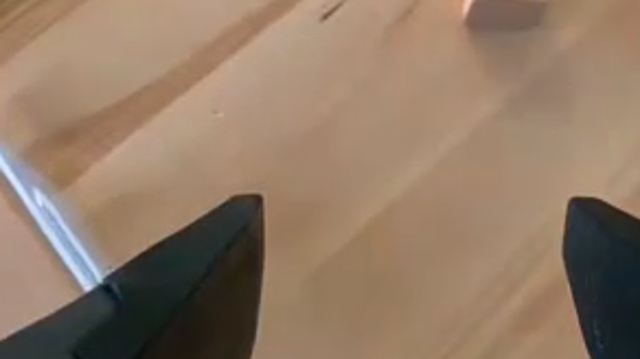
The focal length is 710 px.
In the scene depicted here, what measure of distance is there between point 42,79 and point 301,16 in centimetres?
10.9

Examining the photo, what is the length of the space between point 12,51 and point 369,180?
0.512 feet

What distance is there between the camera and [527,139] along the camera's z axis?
0.287 meters

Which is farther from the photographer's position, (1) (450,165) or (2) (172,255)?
(1) (450,165)

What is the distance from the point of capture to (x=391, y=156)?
28.7 centimetres

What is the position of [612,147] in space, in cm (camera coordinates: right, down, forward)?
(12.1, -1.3, 28.6)

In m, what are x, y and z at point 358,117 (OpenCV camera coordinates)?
(0.016, -0.026, 0.289)

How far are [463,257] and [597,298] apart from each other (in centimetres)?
18.7

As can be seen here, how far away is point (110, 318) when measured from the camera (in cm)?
7.0

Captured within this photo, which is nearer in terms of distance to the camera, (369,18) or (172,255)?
(172,255)

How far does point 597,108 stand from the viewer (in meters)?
0.288

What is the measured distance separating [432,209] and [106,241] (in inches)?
5.04

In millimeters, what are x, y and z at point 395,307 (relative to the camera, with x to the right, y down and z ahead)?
(29, 49, 278)

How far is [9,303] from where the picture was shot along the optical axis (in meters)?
0.247

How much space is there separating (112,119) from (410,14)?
130 millimetres

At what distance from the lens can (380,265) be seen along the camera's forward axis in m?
0.280

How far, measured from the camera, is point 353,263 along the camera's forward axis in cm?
28.0

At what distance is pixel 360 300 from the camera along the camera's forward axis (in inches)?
10.96

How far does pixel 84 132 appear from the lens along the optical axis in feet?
0.951

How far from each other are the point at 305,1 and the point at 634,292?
235 millimetres
